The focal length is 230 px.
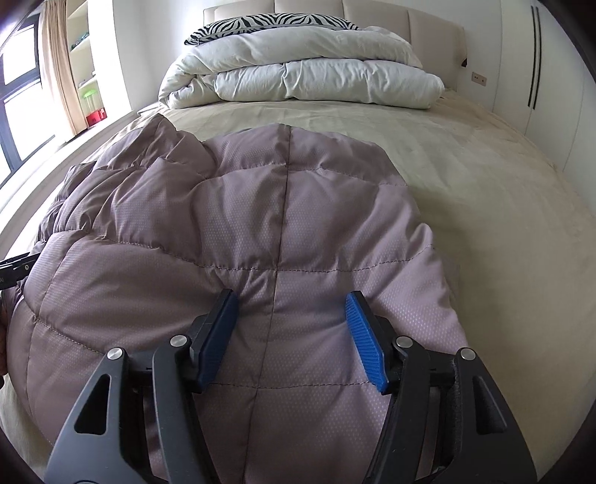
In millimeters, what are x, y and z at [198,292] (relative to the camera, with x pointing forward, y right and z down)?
(114, -50, 28)

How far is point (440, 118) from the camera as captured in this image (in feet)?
1.61

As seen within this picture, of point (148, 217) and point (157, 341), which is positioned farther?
point (148, 217)

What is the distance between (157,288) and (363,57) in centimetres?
74.1

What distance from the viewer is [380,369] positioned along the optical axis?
6.4cm

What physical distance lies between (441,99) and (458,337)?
1.07m

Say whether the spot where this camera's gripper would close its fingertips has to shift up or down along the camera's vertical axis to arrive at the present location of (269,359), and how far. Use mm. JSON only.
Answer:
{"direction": "down", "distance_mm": 21}

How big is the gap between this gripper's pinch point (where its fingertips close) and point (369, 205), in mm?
78

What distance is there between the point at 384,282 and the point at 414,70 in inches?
27.26

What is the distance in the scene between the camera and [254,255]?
0.12 metres

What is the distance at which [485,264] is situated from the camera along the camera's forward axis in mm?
168

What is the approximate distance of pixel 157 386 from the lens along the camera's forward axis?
0.05 metres

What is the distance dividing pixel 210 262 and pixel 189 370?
0.07 m

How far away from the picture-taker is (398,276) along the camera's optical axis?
115 millimetres

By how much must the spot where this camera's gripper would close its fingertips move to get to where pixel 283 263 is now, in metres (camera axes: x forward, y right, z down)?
(-0.005, -0.006, -0.024)

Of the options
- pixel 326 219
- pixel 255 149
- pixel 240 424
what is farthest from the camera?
pixel 255 149

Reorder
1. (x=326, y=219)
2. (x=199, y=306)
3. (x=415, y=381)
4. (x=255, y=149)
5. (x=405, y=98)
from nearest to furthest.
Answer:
(x=415, y=381) < (x=199, y=306) < (x=326, y=219) < (x=255, y=149) < (x=405, y=98)

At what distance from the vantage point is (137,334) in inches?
3.40

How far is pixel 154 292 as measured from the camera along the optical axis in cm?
10.3

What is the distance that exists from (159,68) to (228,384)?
2.16 metres

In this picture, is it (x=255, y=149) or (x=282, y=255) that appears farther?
(x=255, y=149)

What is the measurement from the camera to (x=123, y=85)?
3.438 feet

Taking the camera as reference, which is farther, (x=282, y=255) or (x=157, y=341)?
(x=282, y=255)

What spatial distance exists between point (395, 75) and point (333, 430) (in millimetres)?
727

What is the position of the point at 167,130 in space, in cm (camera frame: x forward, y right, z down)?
(17.5, -11.6, -10.2)

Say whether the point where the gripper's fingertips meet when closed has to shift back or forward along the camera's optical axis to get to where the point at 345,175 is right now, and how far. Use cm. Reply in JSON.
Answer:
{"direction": "forward", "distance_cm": 3.1}

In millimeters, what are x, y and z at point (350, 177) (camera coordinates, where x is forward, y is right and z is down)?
(158, 42, -45)
